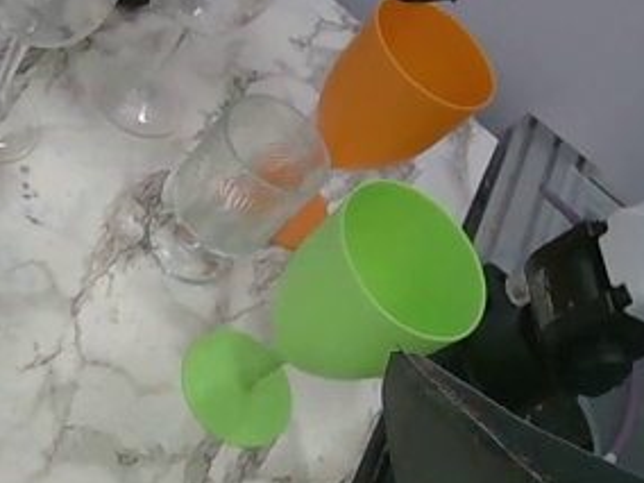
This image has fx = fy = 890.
Q1. Give me the difference in range between the spot at column 456, row 94 and the spot at column 87, row 429, the first being farther.
A: 35 mm
B: 55 mm
C: 23 mm
D: 86 mm
A1. D

Q2. So how far away from us is the spot at column 545, row 162 in this picture?
A: 858 mm
B: 404 mm
A2. A

Q3. Give the 3D distance separating the spot at column 456, row 94 and the spot at column 545, row 162.
A: 335 mm
B: 670 mm
A3. A

Q4. Need the closer of the spot at column 622, row 454 and the spot at column 261, row 450 to the camera.
A: the spot at column 261, row 450
B: the spot at column 622, row 454
A4. A

